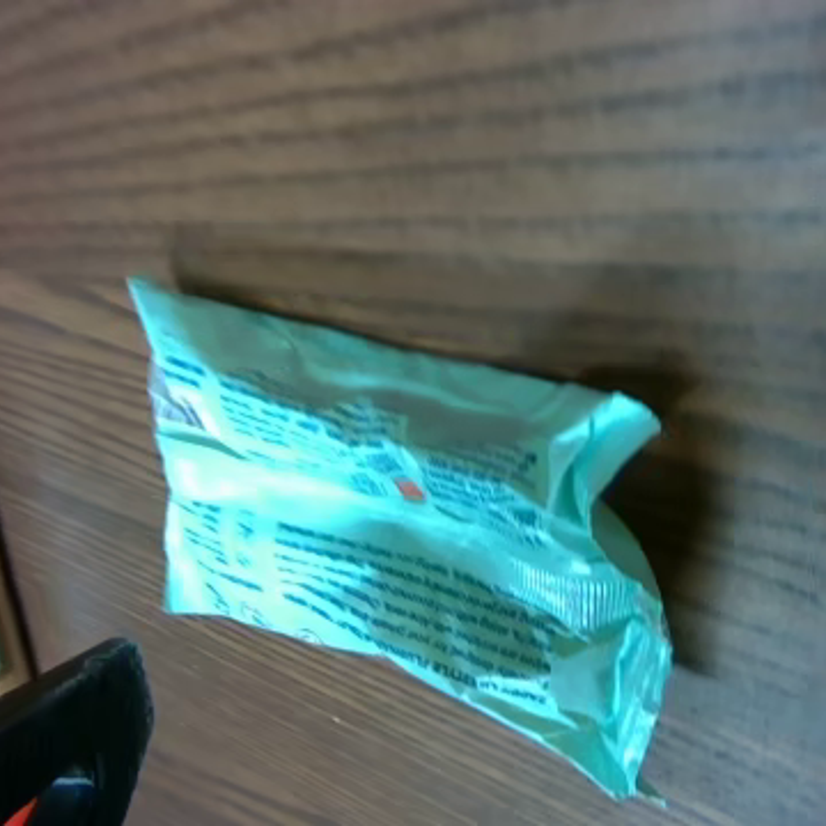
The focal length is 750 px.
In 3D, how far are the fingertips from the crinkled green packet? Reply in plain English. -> I estimate 0.045 m.
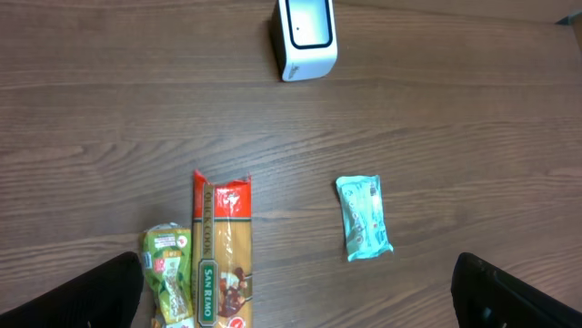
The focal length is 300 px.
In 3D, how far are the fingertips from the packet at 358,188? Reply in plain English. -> I estimate 0.407 m.
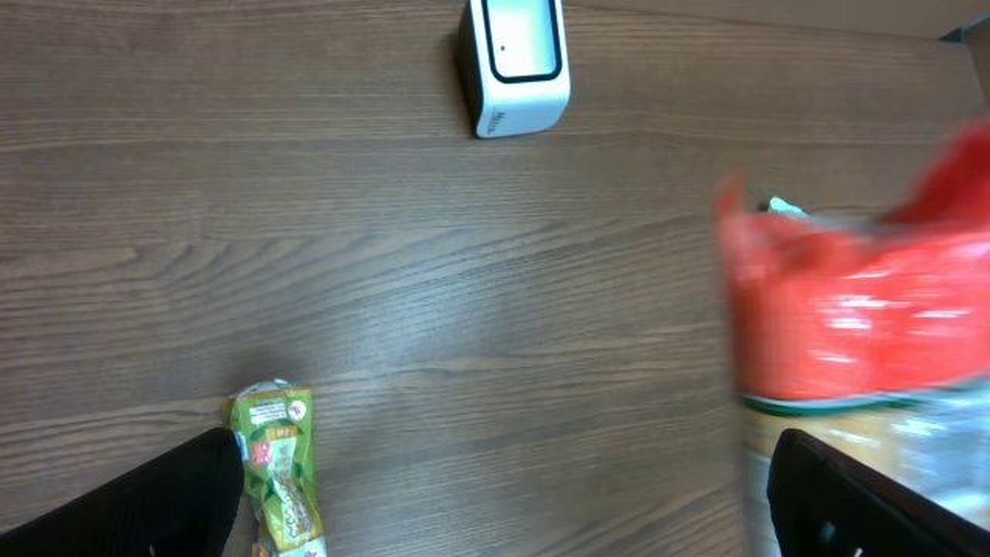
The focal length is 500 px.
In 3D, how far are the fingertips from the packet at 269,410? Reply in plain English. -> I estimate 0.310 m.
